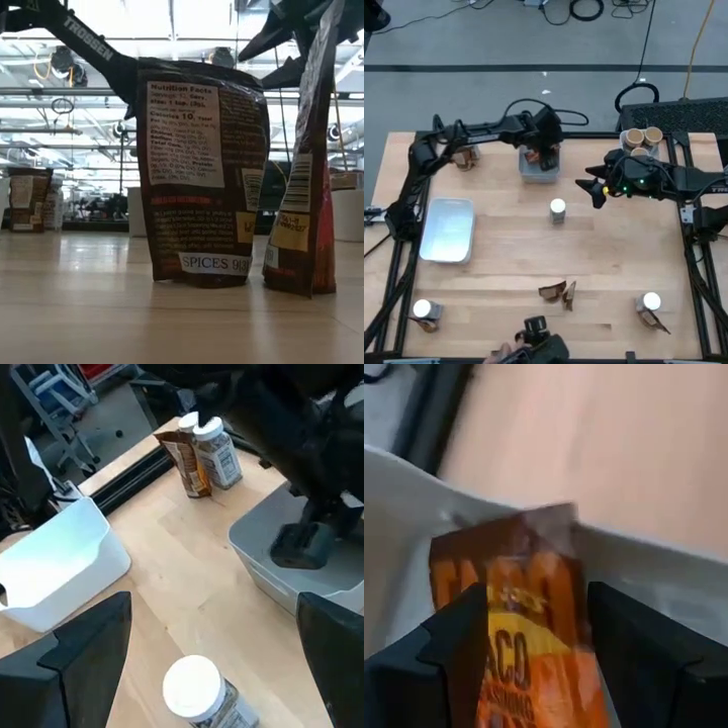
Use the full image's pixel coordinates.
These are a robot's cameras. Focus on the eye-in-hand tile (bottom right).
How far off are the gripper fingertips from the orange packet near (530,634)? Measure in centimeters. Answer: Distance is 1.1 centimeters.
